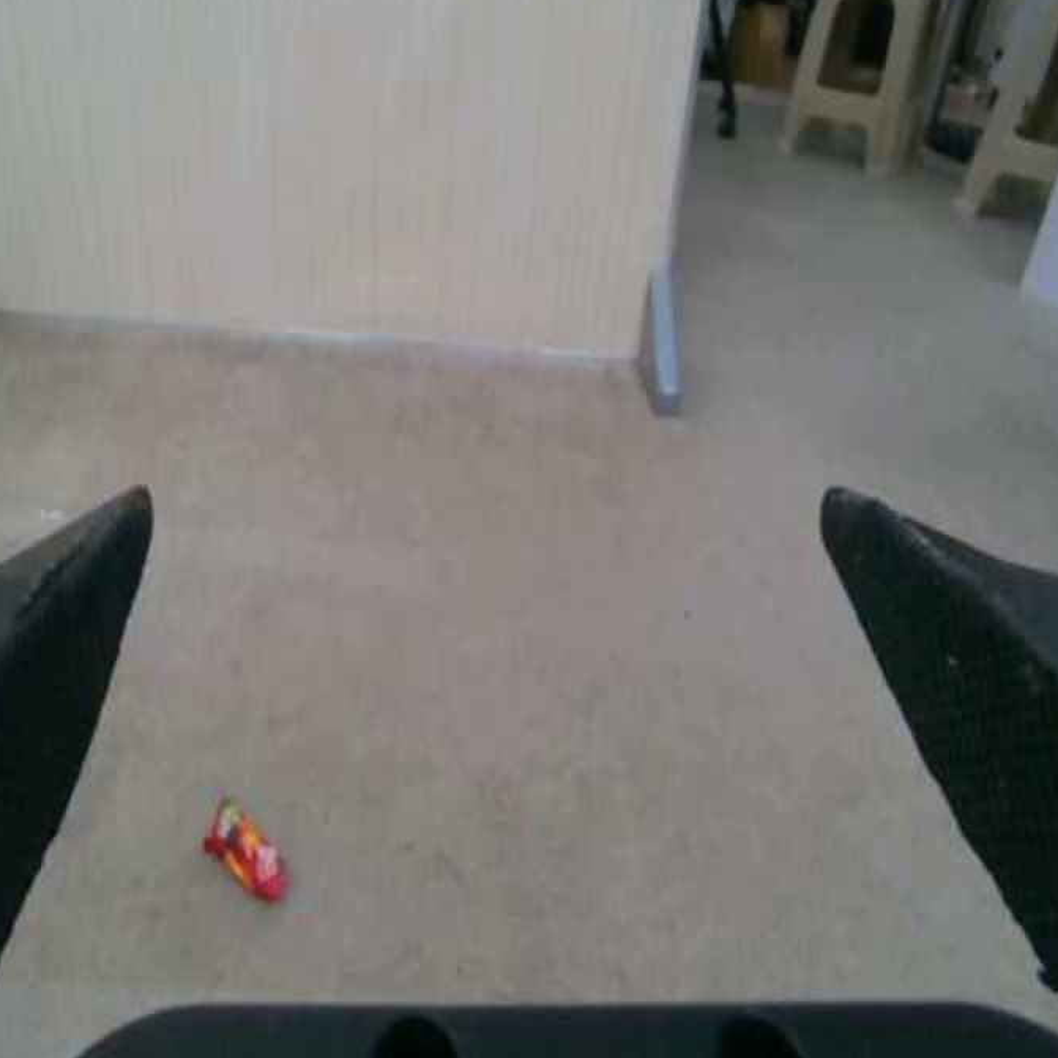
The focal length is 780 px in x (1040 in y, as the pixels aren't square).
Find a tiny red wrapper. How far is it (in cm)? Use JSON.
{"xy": [246, 852], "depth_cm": 51.6}
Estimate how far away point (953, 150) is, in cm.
262.7
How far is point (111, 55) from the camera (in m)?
1.025
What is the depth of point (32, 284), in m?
1.159
